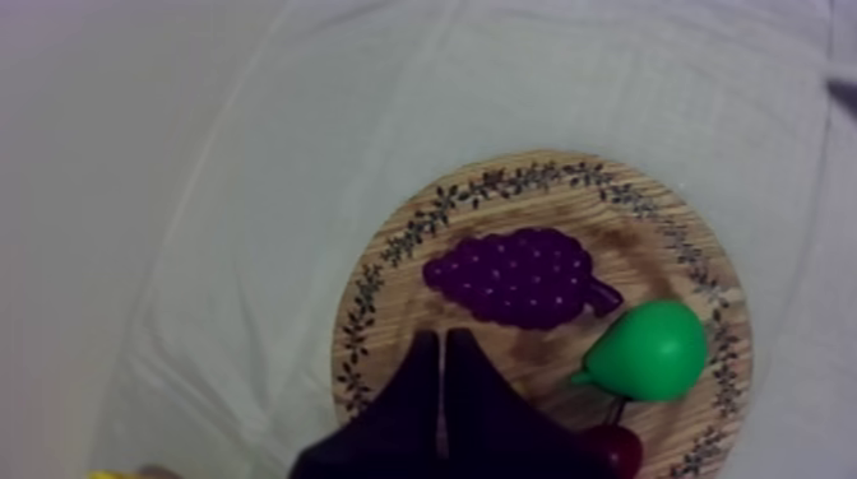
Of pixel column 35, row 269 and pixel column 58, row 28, pixel column 58, row 28 is higher.
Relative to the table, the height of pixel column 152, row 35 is 0.121 m.
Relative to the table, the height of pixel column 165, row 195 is 0.017 m.
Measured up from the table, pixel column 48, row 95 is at 0.190 m.
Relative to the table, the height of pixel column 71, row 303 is 0.082 m.
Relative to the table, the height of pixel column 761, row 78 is 0.000 m.
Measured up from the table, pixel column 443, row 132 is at 0.000 m.
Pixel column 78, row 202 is 0.114 m above the table.
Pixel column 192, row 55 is 0.067 m above the table.
